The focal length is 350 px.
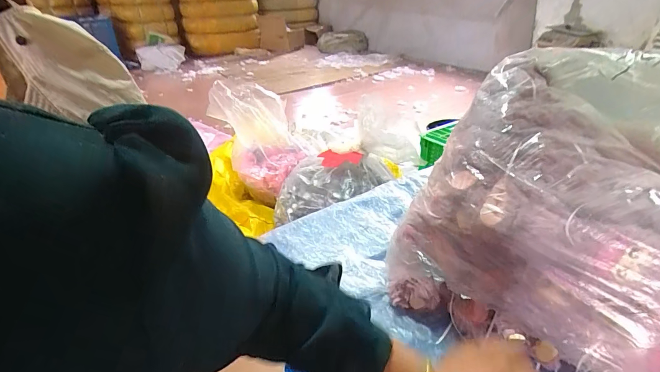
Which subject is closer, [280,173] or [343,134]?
[280,173]

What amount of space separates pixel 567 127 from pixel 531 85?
3.29 inches

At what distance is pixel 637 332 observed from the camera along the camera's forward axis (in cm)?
35.1

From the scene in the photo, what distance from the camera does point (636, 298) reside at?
13.73 inches

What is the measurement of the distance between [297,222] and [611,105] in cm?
58.2

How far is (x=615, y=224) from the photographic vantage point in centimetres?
37.9

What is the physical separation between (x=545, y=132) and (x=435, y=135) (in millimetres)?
702

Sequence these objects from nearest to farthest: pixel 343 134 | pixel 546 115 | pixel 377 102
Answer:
pixel 546 115, pixel 377 102, pixel 343 134

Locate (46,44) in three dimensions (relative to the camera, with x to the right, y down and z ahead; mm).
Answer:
(-312, -155, 382)

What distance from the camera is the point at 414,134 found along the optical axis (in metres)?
1.205

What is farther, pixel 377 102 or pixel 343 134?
pixel 343 134

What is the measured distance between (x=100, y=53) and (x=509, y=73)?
586 mm

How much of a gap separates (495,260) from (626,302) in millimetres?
142

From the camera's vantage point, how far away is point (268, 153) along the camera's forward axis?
1.413 meters

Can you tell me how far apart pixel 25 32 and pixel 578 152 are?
664 millimetres

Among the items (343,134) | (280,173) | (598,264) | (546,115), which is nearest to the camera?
(598,264)

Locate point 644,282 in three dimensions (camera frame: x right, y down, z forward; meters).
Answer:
(0.313, 0.095, 0.345)

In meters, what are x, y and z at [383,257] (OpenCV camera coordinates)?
(0.106, 0.140, 0.684)

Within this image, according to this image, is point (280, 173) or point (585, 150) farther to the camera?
point (280, 173)

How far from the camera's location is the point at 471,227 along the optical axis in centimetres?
47.8

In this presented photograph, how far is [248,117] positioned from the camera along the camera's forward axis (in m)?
1.367

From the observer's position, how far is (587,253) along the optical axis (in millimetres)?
390

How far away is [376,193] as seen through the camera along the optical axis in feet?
2.787
